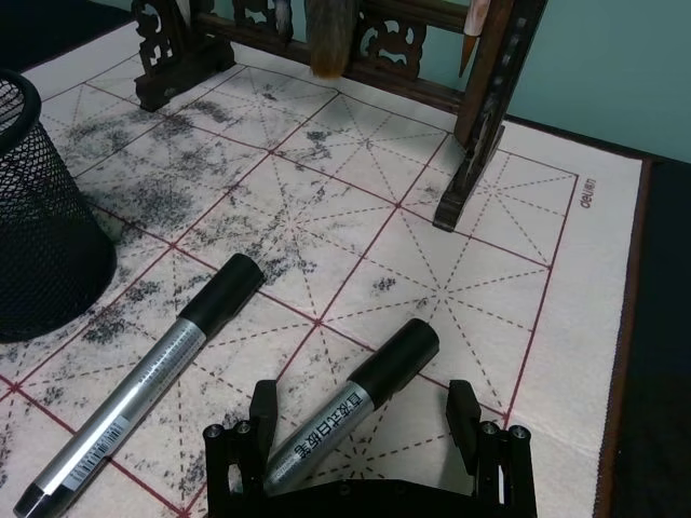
**Is it the point at (645, 296) or the point at (163, 468) that's closer to the camera?**
the point at (163, 468)

**Which is nearer in depth, the point at (214, 127) or the point at (498, 241)?**
the point at (498, 241)

**I need to know if the point at (542, 455) is closer than 0.3 meters to the camera. Reply YES or NO.**
YES

**Is the separation between the point at (72, 228) and the camera under 0.1 meters? Reply YES or NO.**
NO

**Compute the depth of the point at (674, 383) in camera coordinates.**
around 0.203 meters

